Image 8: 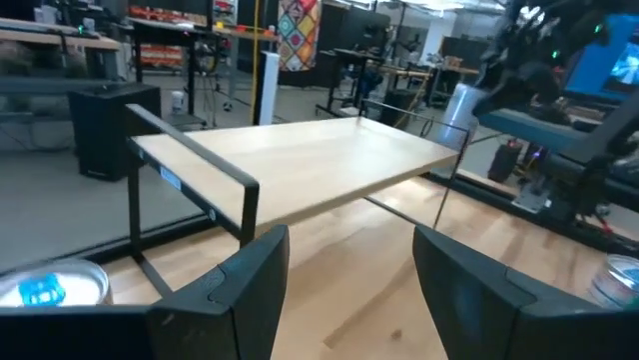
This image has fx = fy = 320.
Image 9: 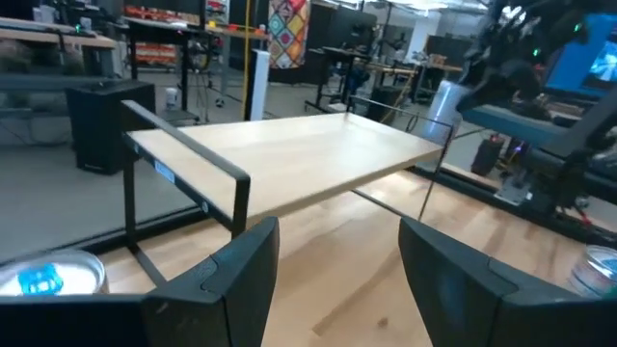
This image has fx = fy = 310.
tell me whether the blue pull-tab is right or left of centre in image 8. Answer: left
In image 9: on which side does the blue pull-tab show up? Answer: left
